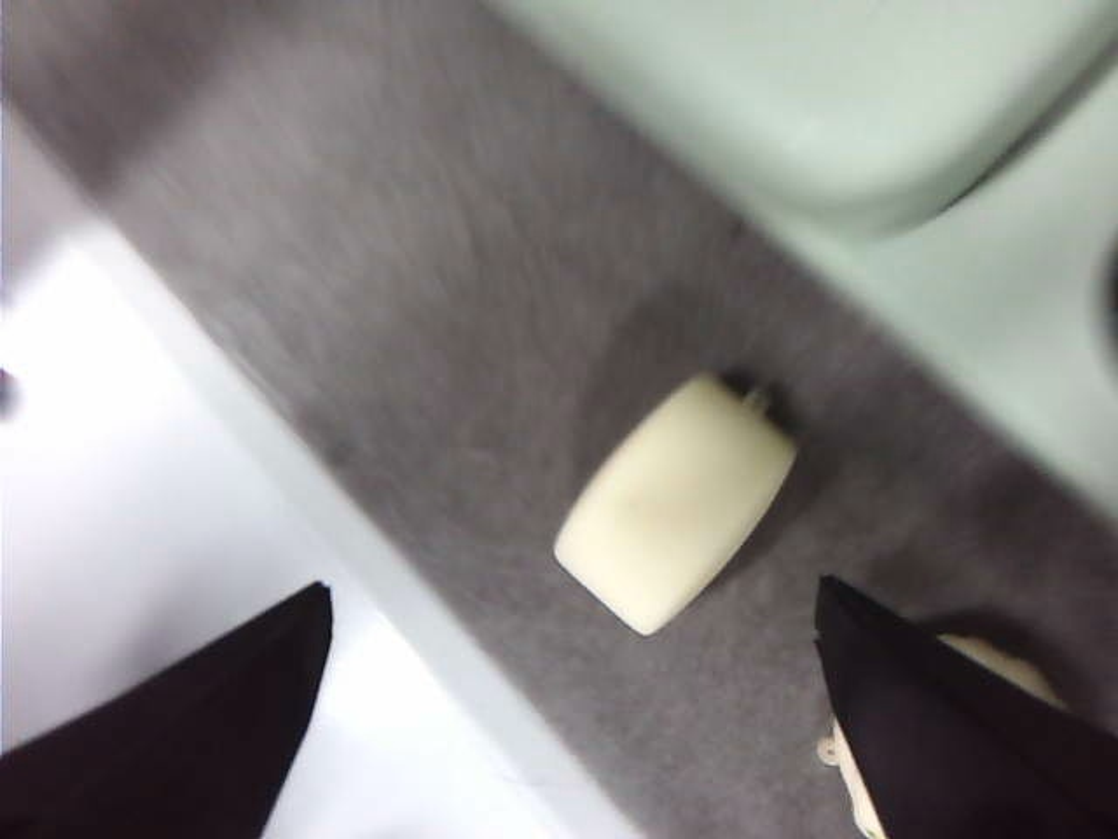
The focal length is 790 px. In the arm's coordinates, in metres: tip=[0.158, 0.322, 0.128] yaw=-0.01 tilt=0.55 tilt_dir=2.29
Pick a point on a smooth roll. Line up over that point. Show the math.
Smooth roll: pixel (676, 504)
Spot straight below the gripper: (672, 558)
Error right in the picture ~ 0.001 m
Error up in the picture ~ 0.012 m
Picture right, in the arm's axes = (cos(yaw), sin(yaw)) = (cos(-0.01), sin(-0.01)) = (1.000, -0.010)
Picture up, in the arm's axes = (-sin(yaw), cos(yaw)) = (0.010, 1.000)
Move = error right * picture right + error up * picture up = 0.001 * (1.000, -0.010) + 0.012 * (0.010, 1.000) = (0.001, 0.012) m
Goal = tip + move = (0.158, 0.322) + (0.001, 0.012) = (0.159, 0.334) m
Distance to move = sqrt(0.001**2 + 0.012**2) = 0.012 m
Lined up before the move (within 0.02 m)? 0.012 < 0.02, so yes
